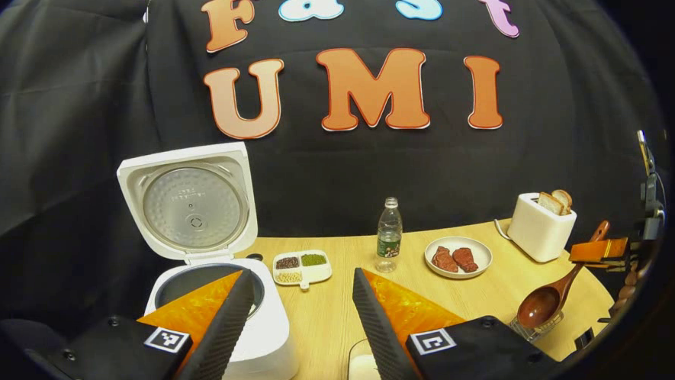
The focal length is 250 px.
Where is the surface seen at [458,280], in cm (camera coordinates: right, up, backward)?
(33.6, -27.9, -56.4)

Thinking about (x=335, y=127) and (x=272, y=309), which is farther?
(x=335, y=127)

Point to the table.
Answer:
[502,287]

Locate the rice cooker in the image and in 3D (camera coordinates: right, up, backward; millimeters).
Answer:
(266, 337), at (-81, -217, -249)

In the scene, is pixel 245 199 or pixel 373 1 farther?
pixel 373 1

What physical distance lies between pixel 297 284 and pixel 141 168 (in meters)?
0.481

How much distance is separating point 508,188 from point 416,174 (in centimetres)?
38.1

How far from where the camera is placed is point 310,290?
22.47 inches

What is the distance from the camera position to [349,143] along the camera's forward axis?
77.6 centimetres

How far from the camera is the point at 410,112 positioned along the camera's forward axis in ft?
2.321

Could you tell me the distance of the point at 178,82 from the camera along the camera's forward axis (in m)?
0.757

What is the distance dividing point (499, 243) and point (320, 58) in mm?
931

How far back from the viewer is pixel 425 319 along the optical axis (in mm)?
89

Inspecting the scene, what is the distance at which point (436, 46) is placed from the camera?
606 millimetres

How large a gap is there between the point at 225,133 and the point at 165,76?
426mm

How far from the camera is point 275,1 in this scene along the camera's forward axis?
0.610 meters

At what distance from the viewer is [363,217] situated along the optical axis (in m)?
0.858

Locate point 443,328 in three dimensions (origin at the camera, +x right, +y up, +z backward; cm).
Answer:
(4.3, -6.0, -7.3)
